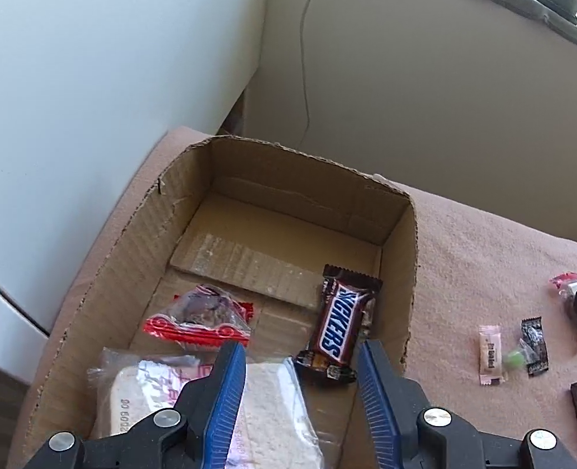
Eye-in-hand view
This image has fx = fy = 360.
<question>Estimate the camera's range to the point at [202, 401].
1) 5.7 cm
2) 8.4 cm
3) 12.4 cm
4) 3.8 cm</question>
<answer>2)</answer>
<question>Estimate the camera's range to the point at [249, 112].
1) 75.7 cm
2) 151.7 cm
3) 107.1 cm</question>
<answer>1)</answer>
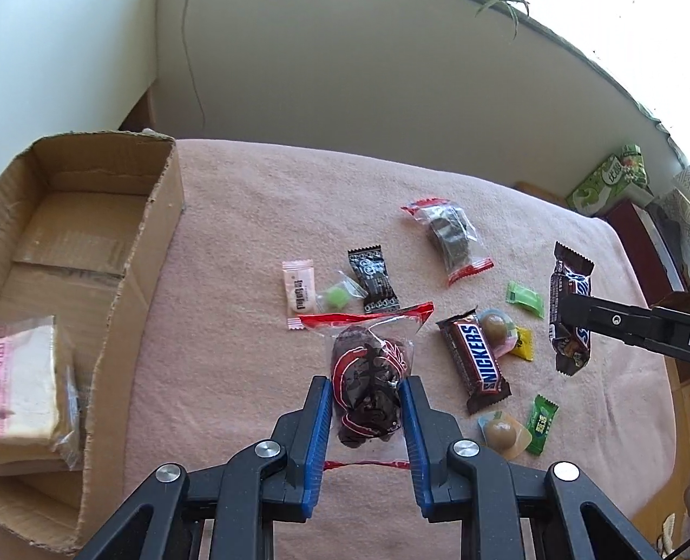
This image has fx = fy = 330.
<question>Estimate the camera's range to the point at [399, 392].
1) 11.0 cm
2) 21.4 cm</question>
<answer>1)</answer>
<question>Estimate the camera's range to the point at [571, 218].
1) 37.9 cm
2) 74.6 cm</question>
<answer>1)</answer>
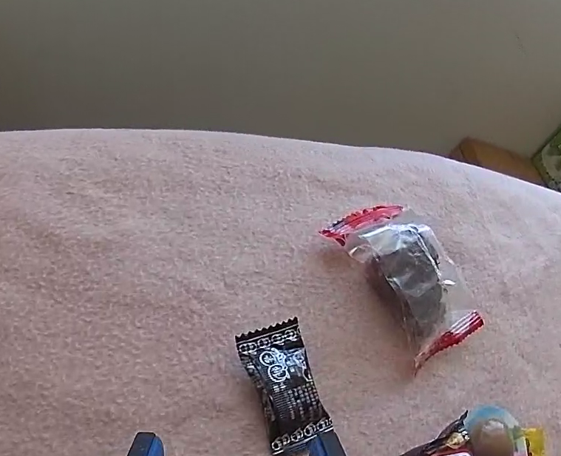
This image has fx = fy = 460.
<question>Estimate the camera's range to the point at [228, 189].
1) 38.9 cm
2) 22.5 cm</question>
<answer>2)</answer>
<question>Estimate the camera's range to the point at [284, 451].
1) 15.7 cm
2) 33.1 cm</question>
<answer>1)</answer>
